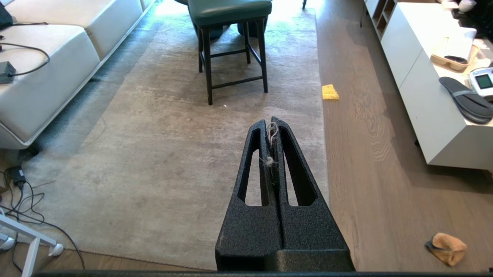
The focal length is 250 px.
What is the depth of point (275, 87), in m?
1.797
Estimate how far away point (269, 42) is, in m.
2.190
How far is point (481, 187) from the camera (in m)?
1.282
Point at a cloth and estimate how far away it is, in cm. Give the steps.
Location: (447, 248)
Endpoints: (438, 258), (455, 237)
Apparent span = √((455 - 438)² + (258 - 237)²) = 27 px
Physical span ≈ 11.6 cm
Distance = focal length · physical span / apparent span = 250 · 11.6 / 27 = 107.4 cm
